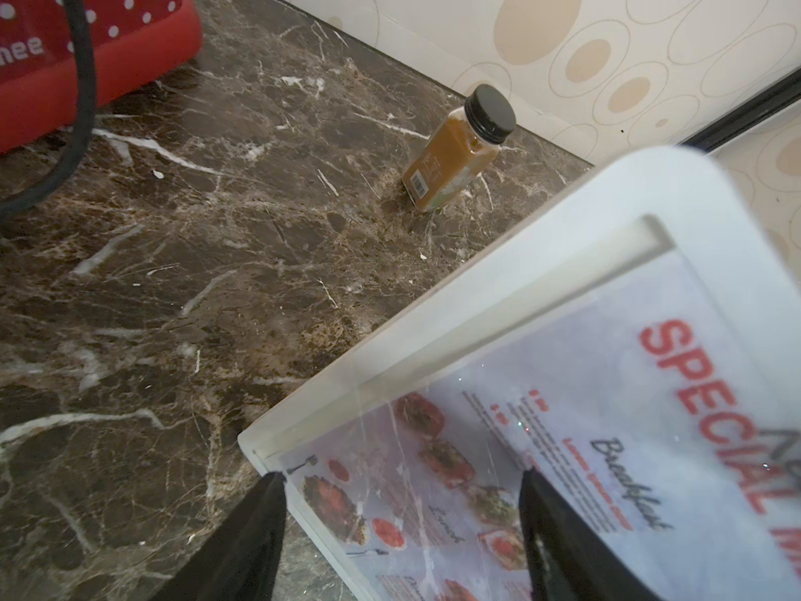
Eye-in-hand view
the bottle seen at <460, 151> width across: 5 cm
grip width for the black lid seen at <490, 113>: 4 cm
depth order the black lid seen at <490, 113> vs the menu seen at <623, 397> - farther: the black lid
